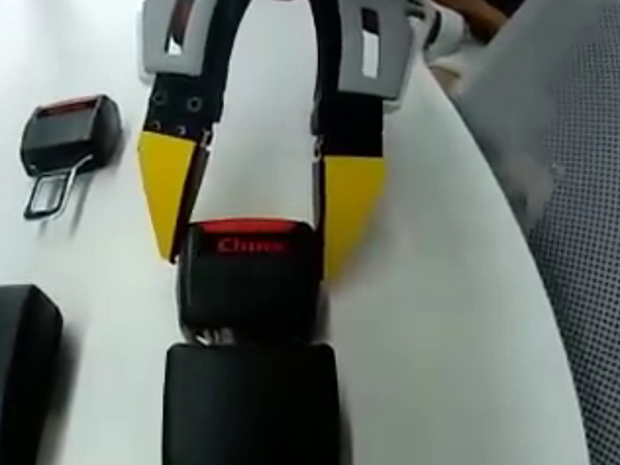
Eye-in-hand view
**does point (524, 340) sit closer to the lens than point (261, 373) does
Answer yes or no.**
No

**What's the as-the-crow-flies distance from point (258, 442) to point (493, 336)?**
~4.8 inches

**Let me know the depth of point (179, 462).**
~3.6 inches

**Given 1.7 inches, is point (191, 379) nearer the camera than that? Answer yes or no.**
No

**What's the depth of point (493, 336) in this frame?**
~6.7 inches

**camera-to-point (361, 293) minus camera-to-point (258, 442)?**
~3.0 inches

